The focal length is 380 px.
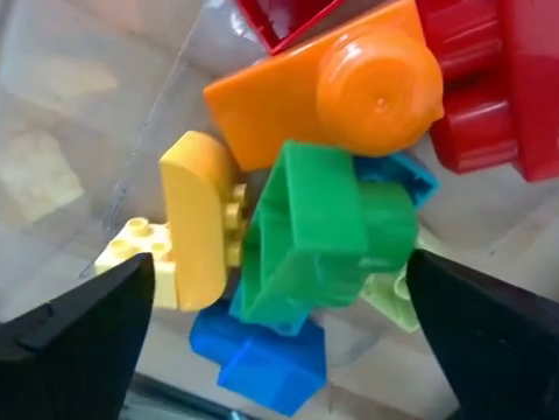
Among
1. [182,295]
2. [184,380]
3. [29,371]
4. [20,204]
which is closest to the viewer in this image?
[29,371]

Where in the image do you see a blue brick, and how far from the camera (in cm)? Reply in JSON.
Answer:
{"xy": [262, 343], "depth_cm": 15.8}

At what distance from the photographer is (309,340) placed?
0.172 m

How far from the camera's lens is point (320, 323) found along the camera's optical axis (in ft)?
0.632

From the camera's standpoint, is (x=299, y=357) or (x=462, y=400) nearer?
(x=462, y=400)

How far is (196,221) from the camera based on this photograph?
0.131 meters

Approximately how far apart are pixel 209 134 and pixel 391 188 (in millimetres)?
77

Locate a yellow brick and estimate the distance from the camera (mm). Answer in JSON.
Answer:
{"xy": [195, 218], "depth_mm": 130}

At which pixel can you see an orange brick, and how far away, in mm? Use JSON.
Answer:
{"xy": [332, 96], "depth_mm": 84}

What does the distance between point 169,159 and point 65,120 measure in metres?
0.064

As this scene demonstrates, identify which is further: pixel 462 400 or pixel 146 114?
pixel 146 114

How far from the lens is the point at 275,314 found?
0.131 m

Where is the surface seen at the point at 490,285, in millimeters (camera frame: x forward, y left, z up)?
(85, -46, -16)

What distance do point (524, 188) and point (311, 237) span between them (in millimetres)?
109

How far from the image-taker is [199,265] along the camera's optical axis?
138mm

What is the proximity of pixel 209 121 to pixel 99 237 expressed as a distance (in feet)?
0.272

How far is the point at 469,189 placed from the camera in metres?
0.155

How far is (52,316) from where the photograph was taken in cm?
6.6

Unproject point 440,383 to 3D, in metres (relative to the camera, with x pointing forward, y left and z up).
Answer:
(0.206, -0.085, -0.092)

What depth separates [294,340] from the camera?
167 millimetres
